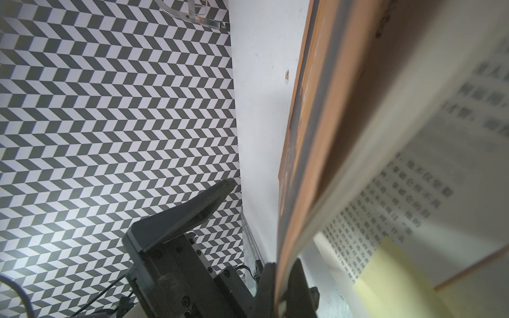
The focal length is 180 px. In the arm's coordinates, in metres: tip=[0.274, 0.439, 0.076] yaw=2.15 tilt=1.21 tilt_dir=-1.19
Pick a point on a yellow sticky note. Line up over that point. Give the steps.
Yellow sticky note: pixel (391, 269)
Spot straight below the gripper: (358, 236)
Gap right in the image ≈ 0.024 m
Gap up in the image ≈ -0.001 m
Image right, in the arm's axes = (cos(yaw), sin(yaw)) = (cos(2.15), sin(2.15)) = (-0.547, 0.837)
Image up, in the arm's axes = (-sin(yaw), cos(yaw)) = (-0.837, -0.547)
Move = gap right * image right + gap up * image up = 0.024 * (-0.547, 0.837) + (-0.001) * (-0.837, -0.547) = (-0.012, 0.021) m
New position = tip + move = (0.274, 0.439) + (-0.012, 0.021) = (0.262, 0.460) m
Length of the move = sqrt((-0.012)^2 + 0.021^2) = 0.024 m
Lined up already (within 0.02 m)? 0.024 >= 0.02, so no
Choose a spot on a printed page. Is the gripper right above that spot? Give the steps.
Printed page: pixel (413, 193)
Spot straight below the gripper: (358, 236)
Gap right in the image ≈ 0.024 m
Gap up in the image ≈ 0.040 m
Image right, in the arm's axes = (cos(yaw), sin(yaw)) = (cos(2.15), sin(2.15)) = (-0.547, 0.837)
Image up, in the arm's axes = (-sin(yaw), cos(yaw)) = (-0.837, -0.547)
Move = gap right * image right + gap up * image up = 0.024 * (-0.547, 0.837) + 0.040 * (-0.837, -0.547) = (-0.047, -0.002) m
New position = tip + move = (0.274, 0.439) + (-0.047, -0.002) = (0.227, 0.437) m
Length of the move = sqrt((-0.047)^2 + (-0.002)^2) = 0.047 m
Lined up (within 0.02 m)? 0.047 >= 0.02, so no
